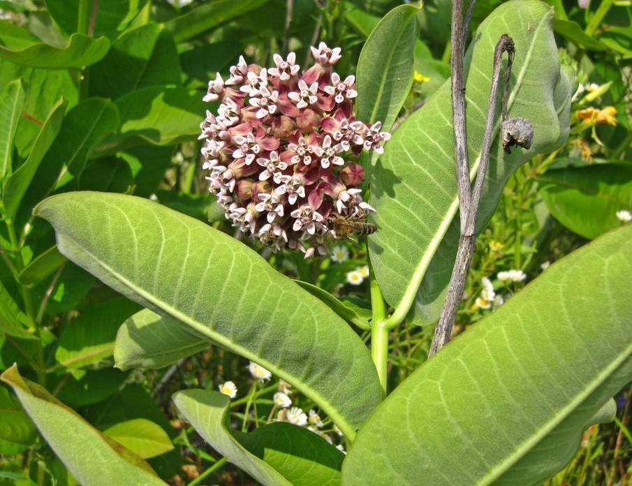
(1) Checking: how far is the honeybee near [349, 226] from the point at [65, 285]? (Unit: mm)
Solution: 205
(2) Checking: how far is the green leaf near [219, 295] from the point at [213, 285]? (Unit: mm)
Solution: 4
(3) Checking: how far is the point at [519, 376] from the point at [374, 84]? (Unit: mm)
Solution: 117
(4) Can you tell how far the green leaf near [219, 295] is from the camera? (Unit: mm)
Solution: 324
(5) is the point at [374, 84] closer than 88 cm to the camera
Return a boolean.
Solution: true
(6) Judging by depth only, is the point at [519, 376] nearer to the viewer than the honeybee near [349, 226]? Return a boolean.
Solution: true
